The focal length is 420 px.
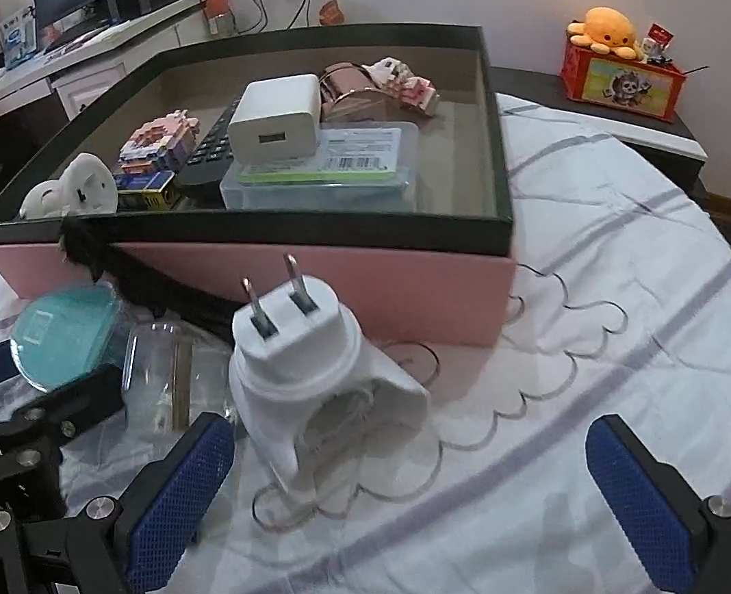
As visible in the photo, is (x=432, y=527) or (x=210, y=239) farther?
(x=210, y=239)

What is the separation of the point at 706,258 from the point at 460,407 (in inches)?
6.36

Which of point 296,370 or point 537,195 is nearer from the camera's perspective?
point 296,370

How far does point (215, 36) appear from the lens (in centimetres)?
112.2

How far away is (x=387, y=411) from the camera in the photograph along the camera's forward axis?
0.465 feet

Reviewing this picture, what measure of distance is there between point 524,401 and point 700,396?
77 mm

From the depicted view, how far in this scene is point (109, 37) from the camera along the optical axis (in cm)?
75.4

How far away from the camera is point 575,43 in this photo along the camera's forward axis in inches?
33.78

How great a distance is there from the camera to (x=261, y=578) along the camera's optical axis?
0.108m

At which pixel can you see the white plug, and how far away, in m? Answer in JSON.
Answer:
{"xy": [305, 364], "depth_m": 0.108}

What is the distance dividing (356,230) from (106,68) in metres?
1.118

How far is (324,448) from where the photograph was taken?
0.446 feet

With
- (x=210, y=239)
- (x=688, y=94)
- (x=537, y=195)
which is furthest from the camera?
(x=688, y=94)

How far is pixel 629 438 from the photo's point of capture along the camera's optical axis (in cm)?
8.4

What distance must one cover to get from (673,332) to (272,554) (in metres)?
0.178

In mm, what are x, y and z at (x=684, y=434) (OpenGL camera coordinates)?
(117, -52, -117)

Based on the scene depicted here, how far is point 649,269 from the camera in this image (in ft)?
0.555

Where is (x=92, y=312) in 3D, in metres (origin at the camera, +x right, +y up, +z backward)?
(-0.109, -0.006, -0.142)
